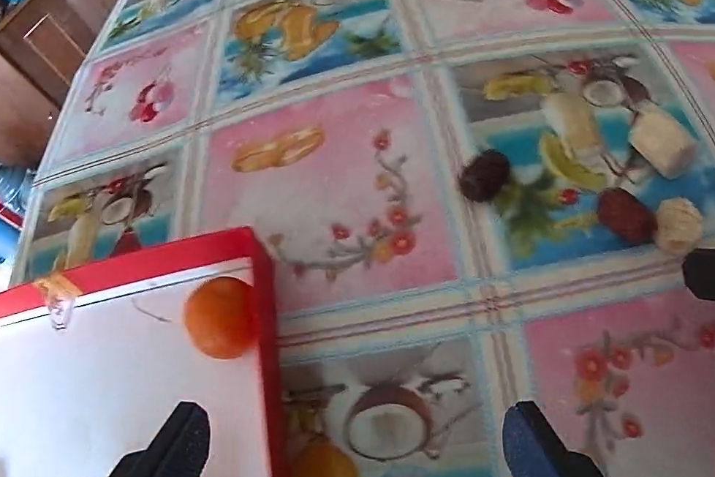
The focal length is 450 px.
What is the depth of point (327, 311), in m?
0.19
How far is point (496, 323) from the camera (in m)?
0.17
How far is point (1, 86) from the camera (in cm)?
95.5
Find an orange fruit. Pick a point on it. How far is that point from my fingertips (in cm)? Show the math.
Where the fingertips would meet: at (353, 408), depth ≈ 13.1 cm
Orange fruit: at (218, 312), depth ≈ 16.8 cm
Ahead = object depth − fingertip depth = 16.8 − 13.1 = 3.7 cm
Right of the fingertips ≈ -5.2 cm
Down from the fingertips ≈ -2.7 cm
Straight-line distance = √(ahead² + right² + down²) = √(3.7² + (-5.2)² + (-2.7)²) = 6.9 cm
